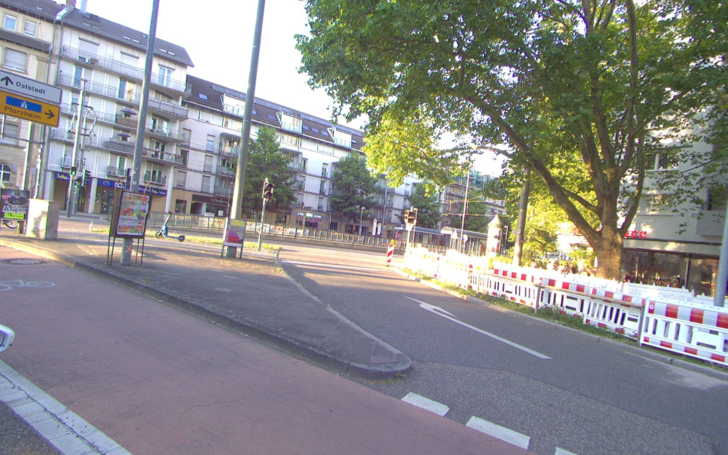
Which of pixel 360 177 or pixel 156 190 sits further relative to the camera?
pixel 360 177

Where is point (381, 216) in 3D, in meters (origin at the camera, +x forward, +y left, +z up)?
(68.15, -2.85, 3.77)

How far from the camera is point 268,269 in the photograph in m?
11.2

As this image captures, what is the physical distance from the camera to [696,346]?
333 inches

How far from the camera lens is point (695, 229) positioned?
22.4 metres

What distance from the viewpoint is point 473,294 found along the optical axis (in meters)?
12.7

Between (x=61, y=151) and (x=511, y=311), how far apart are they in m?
47.9

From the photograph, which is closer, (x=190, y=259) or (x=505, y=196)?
(x=190, y=259)

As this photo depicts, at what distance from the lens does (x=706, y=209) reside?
72.7 feet

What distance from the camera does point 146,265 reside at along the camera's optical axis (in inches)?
330

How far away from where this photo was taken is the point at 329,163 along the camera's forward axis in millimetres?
62943

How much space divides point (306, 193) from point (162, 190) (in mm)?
20831

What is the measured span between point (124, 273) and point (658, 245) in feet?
87.8

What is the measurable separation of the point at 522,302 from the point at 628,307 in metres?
3.10

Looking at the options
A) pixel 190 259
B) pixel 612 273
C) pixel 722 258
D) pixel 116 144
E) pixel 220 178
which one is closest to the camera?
pixel 190 259

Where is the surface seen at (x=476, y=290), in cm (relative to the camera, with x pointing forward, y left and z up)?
(1244, -368, -170)

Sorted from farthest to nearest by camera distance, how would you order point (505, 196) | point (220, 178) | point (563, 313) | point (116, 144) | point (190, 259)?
point (220, 178)
point (116, 144)
point (505, 196)
point (190, 259)
point (563, 313)

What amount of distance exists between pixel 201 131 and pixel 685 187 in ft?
170

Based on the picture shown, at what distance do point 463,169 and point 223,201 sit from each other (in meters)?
39.9

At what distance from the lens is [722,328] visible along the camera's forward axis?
682 cm

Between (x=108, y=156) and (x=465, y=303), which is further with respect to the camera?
(x=108, y=156)

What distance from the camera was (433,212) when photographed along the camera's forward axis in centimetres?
6722

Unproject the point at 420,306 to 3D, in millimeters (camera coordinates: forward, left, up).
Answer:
(9086, -1338, -1611)
